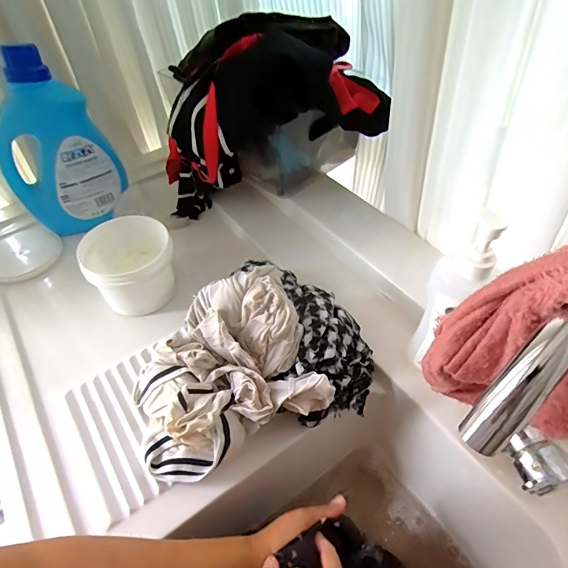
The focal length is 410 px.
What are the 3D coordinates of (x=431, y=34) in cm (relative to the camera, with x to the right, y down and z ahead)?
(15.0, -25.4, 41.2)

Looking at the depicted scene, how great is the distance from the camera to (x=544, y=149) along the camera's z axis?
388 millimetres

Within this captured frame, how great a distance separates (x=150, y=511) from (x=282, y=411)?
17.2cm

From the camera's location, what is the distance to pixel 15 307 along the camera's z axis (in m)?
0.677

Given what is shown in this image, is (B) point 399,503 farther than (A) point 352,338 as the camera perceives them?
Yes

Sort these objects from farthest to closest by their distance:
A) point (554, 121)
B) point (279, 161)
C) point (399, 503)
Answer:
point (279, 161), point (399, 503), point (554, 121)

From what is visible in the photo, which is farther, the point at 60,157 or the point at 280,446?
the point at 60,157

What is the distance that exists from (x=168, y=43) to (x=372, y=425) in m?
0.708

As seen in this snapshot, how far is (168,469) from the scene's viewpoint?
0.432 metres

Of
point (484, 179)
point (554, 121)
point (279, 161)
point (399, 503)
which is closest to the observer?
point (554, 121)

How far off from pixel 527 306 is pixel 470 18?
0.300 m

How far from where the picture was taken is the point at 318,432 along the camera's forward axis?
19.31 inches

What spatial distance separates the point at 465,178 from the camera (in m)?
0.482

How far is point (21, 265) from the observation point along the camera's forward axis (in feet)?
2.286

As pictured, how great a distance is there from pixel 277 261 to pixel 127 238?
0.233m

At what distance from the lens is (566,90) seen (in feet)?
1.105

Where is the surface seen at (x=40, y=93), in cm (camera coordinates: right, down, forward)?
(-37.2, -29.0, 61.8)

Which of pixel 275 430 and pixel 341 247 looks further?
pixel 341 247

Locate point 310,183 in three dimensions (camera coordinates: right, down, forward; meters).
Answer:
(0.045, -0.171, 0.691)

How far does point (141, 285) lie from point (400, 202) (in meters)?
0.382

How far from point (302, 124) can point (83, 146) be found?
0.342 m

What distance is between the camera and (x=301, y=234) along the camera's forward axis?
2.160ft

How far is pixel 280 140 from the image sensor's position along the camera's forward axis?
0.576 m
